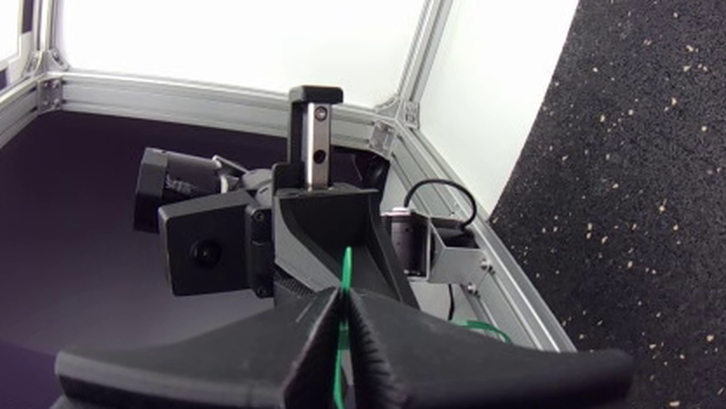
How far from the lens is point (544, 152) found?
411 mm

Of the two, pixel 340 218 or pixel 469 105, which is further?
pixel 469 105

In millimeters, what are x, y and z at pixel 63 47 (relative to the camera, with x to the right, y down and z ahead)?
(-582, -301, 563)

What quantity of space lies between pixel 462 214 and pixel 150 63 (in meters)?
0.616

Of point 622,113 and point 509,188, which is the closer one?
point 622,113

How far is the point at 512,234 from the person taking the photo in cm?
45.2

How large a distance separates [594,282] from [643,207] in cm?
8.6

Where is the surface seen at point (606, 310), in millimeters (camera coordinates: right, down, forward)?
(224, 99, 305)

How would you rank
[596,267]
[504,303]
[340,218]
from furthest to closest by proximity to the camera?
[504,303], [596,267], [340,218]

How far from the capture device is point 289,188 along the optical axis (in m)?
0.182

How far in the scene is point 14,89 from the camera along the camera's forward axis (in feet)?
1.509

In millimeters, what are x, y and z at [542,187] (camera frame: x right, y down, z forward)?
(200, -18, 411)

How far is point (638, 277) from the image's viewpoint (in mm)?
278

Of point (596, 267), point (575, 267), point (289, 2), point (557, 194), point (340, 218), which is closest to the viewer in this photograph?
point (340, 218)

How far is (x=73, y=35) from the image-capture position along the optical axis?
1.834 ft

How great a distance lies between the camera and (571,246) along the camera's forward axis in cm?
36.0

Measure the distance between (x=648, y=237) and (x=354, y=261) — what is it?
268 mm

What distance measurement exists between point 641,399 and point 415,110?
25.04 inches

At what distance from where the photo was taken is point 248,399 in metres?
0.039

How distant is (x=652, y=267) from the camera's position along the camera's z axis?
26.5 cm

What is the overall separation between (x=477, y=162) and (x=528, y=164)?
12.4 cm

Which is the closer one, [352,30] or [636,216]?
[636,216]

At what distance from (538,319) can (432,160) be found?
342mm
